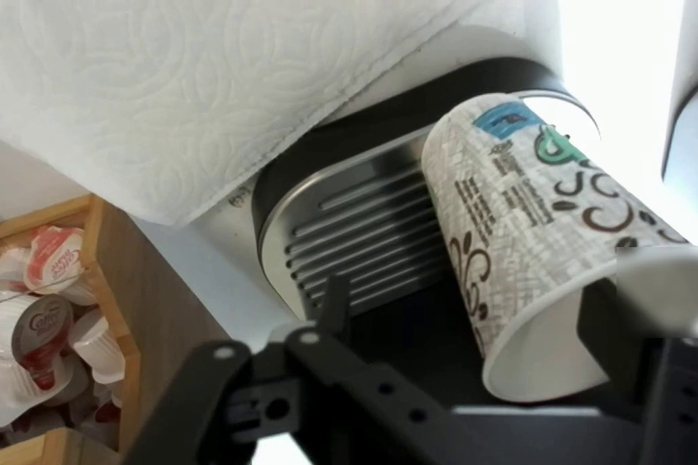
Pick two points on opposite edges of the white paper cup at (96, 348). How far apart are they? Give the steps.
Physical size ≈ 3.8 cm
Opposite edges: (81, 317), (113, 382)
Size in pixels = √((113 − 81)² + (382 − 317)²) = 72 px
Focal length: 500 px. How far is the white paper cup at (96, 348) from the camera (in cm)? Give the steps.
Distance = focal length × physical size / size in pixels = 500 × 3.8 / 72 = 26.4 cm
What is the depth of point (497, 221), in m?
0.176
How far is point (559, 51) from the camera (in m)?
0.268
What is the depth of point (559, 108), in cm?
24.5
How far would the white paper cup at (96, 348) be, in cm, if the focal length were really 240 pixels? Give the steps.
Distance = focal length × physical size / size in pixels = 240 × 3.8 / 72 = 12.7 cm
